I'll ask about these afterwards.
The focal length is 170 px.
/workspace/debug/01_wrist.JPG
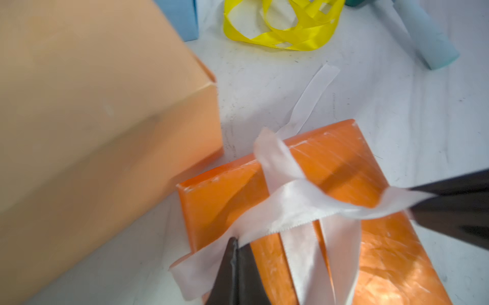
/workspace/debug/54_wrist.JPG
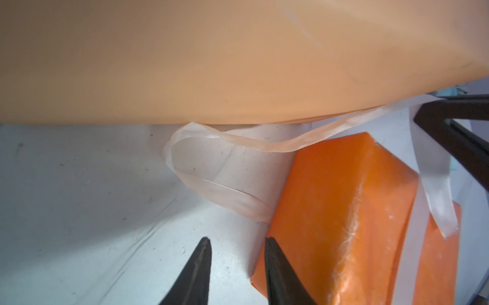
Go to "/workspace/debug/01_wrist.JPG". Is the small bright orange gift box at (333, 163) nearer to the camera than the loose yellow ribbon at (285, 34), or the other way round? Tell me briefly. The closer one is the small bright orange gift box.
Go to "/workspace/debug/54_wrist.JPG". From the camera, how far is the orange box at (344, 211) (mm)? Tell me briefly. About 110 mm from the camera.
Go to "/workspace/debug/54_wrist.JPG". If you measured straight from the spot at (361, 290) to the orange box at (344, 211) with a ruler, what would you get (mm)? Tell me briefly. Around 43 mm.
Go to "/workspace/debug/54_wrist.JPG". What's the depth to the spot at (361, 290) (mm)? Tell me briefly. 102 mm.
